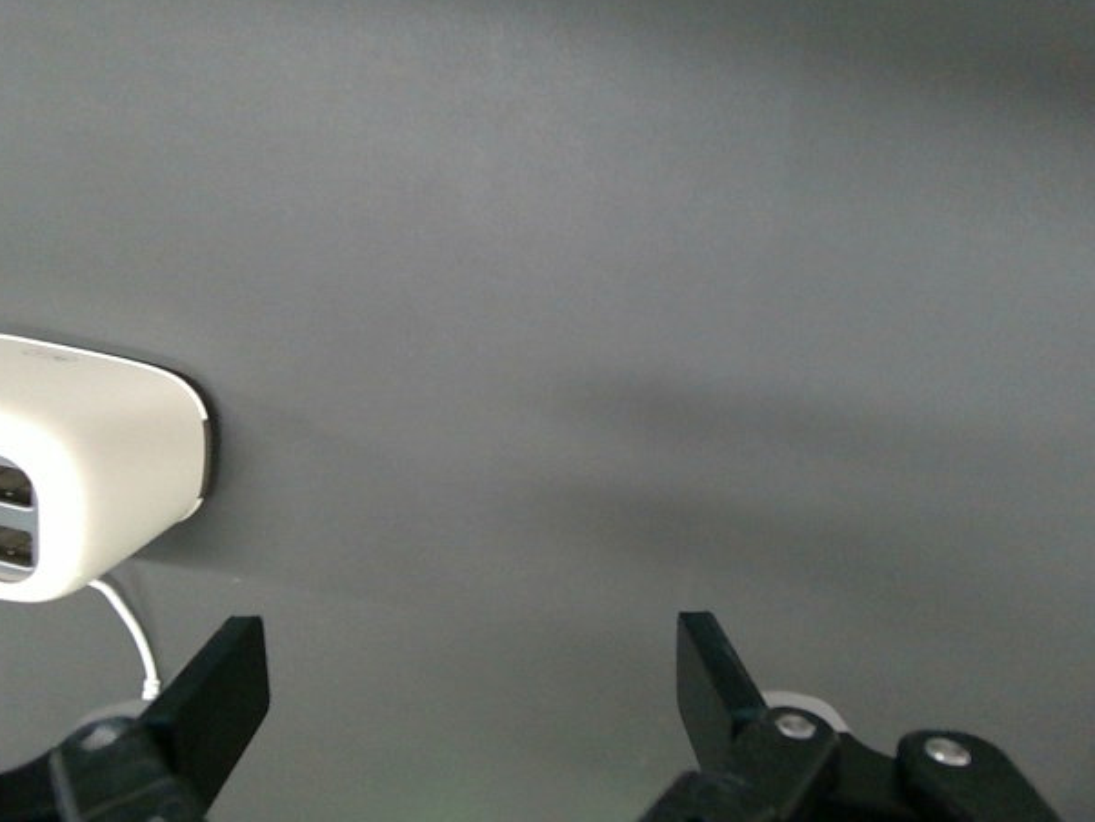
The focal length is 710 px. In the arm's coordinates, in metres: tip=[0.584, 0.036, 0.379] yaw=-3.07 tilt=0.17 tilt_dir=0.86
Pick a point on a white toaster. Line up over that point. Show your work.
White toaster: at (59, 477)
Going straight down, the gripper lands at: (566, 370)
Offset right in the picture ≈ -0.299 m
Offset up in the picture ≈ -0.039 m
Picture right, in the arm's axes = (cos(yaw), sin(yaw)) = (cos(-3.07), sin(-3.07)) = (-0.997, -0.072)
Picture up, in the arm's axes = (-sin(yaw), cos(yaw)) = (0.072, -0.997)
Move = offset right × picture right + offset up × picture up = -0.299 × (-0.997, -0.072) + (-0.039) × (0.072, -0.997) = (0.295, 0.060) m
New position = tip + move = (0.584, 0.036) + (0.295, 0.060) = (0.879, 0.096) m
Distance to move = √(0.295² + 0.060²) = 0.301 m
Already lined up (within 0.02 m)? 0.301 ≥ 0.02, so no
